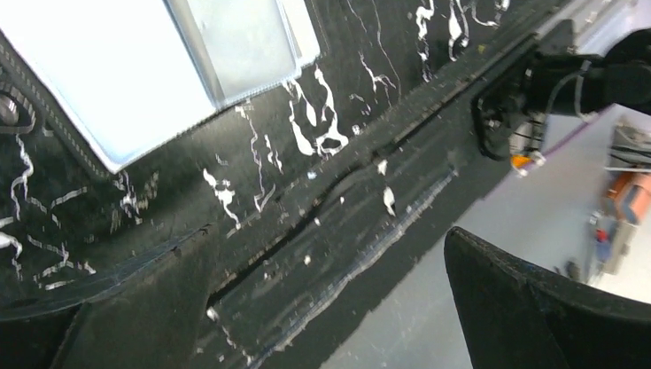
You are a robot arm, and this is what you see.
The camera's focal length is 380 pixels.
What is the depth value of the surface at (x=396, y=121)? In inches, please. 12.3
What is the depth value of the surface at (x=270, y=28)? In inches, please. 8.4
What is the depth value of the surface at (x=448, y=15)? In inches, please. 12.6
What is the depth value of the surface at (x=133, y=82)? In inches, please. 7.2
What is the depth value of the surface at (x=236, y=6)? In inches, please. 7.9
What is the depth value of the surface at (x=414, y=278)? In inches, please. 14.7
